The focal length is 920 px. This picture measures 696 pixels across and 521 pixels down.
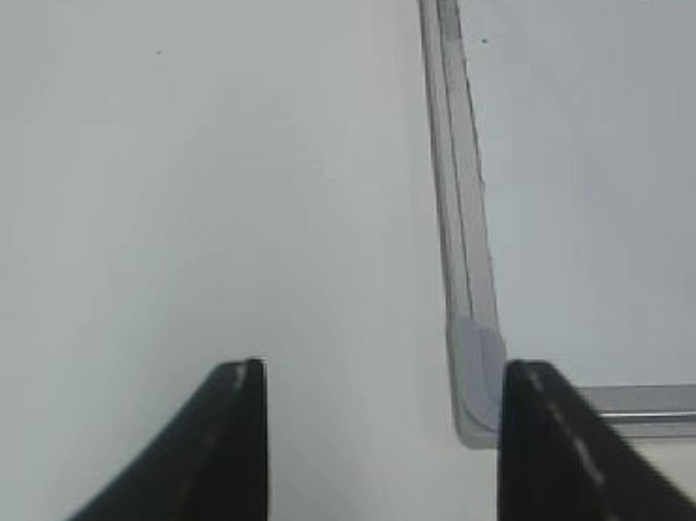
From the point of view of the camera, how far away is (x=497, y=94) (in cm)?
44.9

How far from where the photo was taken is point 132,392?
378 mm

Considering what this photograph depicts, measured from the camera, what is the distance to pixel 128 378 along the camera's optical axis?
38.1 centimetres

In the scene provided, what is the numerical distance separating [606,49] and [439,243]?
144 mm

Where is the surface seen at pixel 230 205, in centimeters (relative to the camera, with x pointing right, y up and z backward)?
(-5.4, 2.5, -42.4)

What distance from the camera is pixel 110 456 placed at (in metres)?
0.36

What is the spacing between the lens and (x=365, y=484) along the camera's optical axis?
0.35 m

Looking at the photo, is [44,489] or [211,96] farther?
[211,96]

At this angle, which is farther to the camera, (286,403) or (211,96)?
(211,96)

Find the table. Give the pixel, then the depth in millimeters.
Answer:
(126, 102), 459 millimeters

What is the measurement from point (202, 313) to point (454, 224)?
116mm

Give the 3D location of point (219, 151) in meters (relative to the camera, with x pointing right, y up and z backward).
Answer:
(-0.062, 0.052, -0.441)

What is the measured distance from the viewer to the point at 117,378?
0.38 metres

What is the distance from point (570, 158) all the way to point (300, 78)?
0.460ft

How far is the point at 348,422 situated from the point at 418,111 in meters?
0.16

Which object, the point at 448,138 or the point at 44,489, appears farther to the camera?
the point at 448,138

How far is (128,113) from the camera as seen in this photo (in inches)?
17.89

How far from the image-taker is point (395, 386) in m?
0.38
